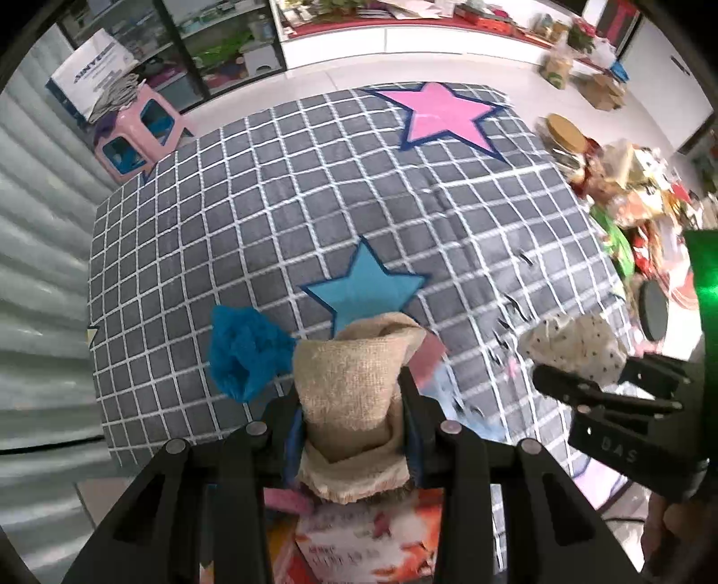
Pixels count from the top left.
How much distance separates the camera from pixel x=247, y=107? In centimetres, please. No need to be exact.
I'd estimate 116 cm.
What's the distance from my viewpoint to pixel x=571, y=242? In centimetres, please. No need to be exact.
Roughly 29 cm from the viewpoint.
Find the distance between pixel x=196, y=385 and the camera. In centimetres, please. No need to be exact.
27 cm, roughly.
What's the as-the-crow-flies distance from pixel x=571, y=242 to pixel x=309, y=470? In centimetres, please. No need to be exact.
The distance is about 41 cm.
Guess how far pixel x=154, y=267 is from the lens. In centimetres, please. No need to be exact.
30 cm, roughly.
